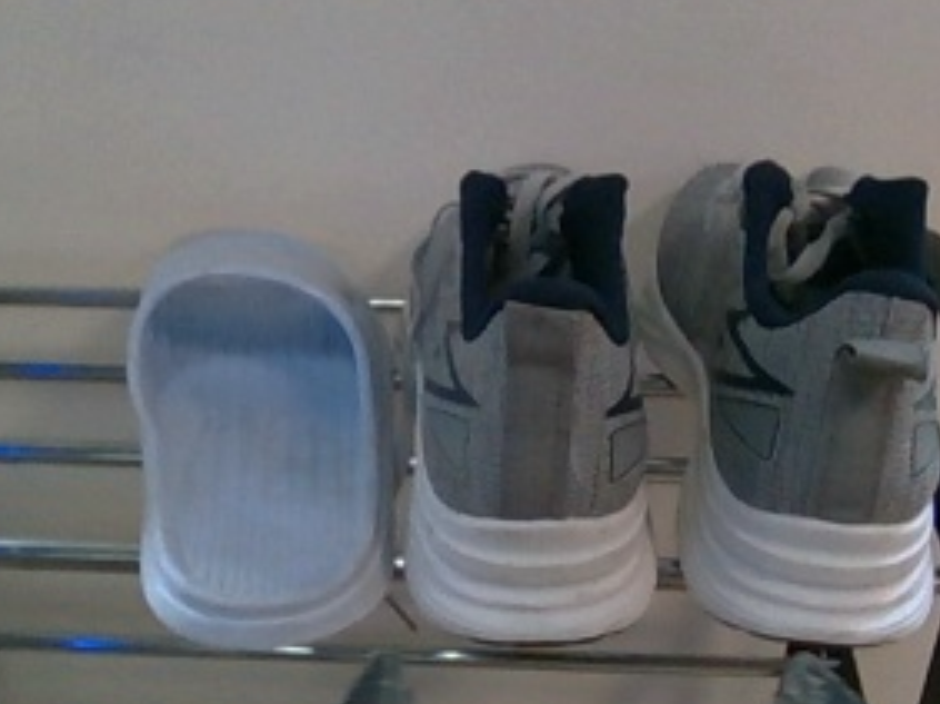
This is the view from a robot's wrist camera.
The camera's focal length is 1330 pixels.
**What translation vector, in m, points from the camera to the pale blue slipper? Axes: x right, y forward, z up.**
-0.081, 0.478, -0.013

